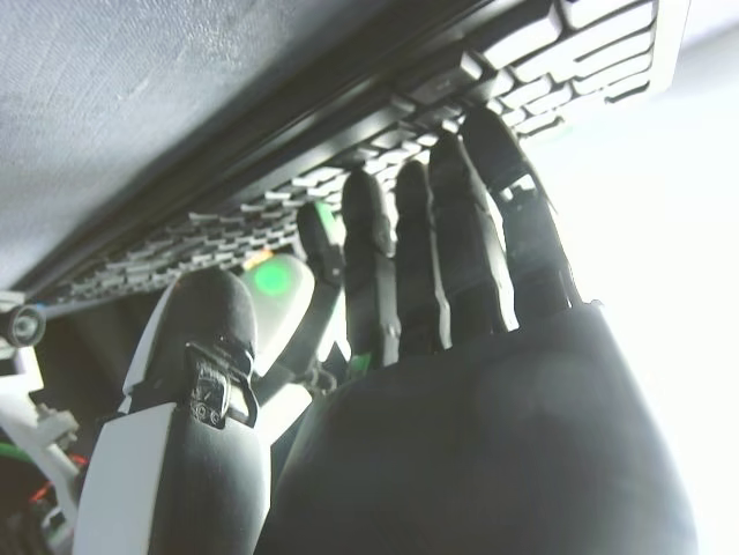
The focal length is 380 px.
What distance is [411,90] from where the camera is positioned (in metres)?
0.110

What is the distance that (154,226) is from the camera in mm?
191

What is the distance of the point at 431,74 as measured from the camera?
0.104 meters
